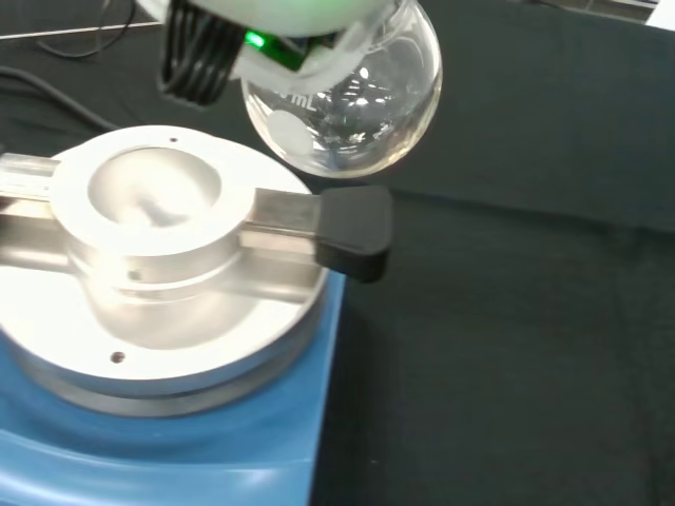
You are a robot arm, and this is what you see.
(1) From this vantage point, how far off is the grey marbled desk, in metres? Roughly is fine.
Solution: can't see any grey marbled desk
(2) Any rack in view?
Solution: nope
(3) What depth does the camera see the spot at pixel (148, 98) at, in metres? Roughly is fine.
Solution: 0.49 m
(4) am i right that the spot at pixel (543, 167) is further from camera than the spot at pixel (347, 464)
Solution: yep
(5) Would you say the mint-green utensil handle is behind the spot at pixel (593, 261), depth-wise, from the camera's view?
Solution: not in this picture
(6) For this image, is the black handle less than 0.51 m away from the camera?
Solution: yep
